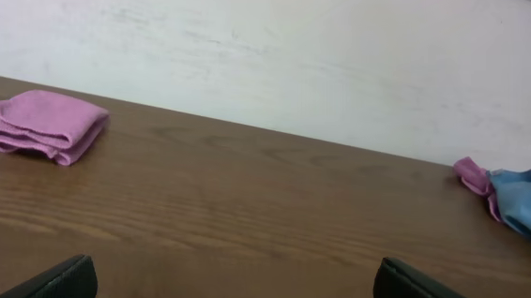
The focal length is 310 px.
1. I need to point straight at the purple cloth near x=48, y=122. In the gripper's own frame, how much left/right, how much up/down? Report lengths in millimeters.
left by 227, down by 44
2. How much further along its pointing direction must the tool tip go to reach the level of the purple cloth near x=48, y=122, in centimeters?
28.4
